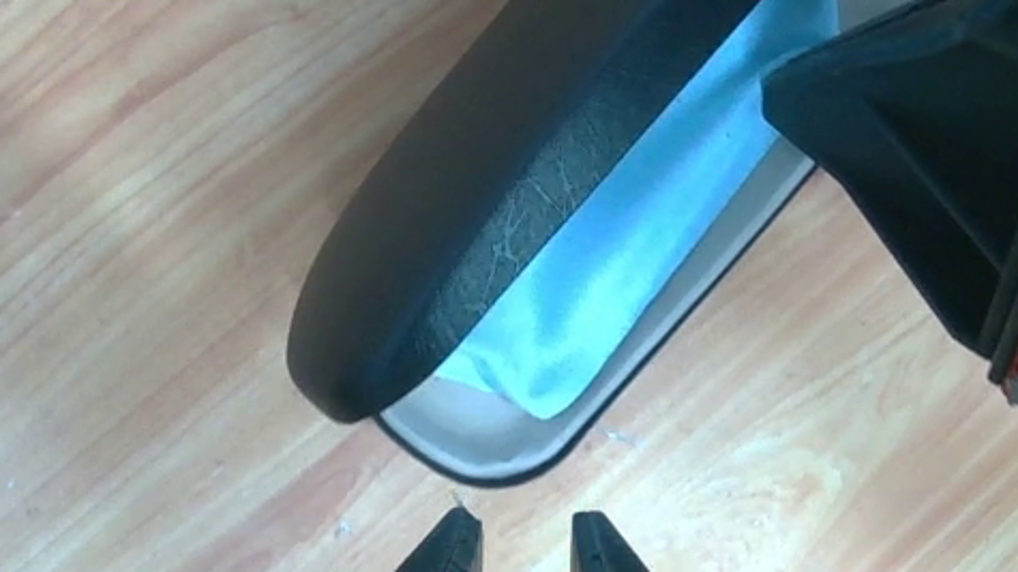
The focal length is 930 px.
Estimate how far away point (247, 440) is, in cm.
20.6
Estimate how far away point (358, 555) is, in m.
0.22
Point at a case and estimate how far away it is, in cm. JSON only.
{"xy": [573, 129], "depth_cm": 13.5}
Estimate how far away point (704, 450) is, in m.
0.25
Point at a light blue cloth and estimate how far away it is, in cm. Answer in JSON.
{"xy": [536, 352], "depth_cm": 20.4}
